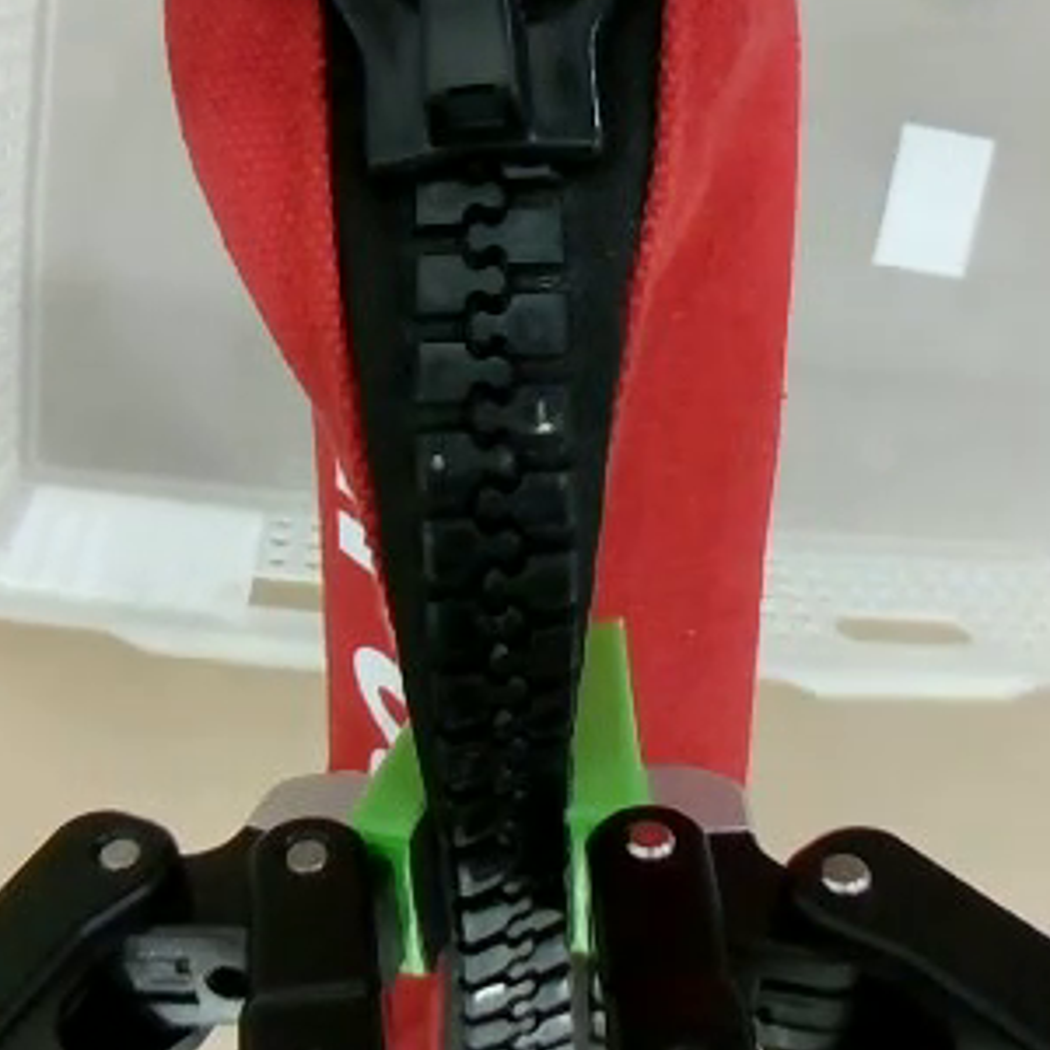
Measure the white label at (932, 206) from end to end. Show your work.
Actual size ≈ 4.9 cm
Edges: (919, 269), (948, 132)
Size in pixels = √((948 − 919)² + (269 − 132)²) = 140 px
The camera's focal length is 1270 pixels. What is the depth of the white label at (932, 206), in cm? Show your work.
Distance from the camera = focal length × actual size / size in pixels = 1270 × 4.9 / 140 = 44.5 cm
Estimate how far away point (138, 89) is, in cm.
38.5
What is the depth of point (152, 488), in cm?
42.4
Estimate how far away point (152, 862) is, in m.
0.10
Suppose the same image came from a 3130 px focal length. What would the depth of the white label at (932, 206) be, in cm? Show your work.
Distance from the camera = focal length × actual size / size in pixels = 3130 × 4.9 / 140 = 109.6 cm
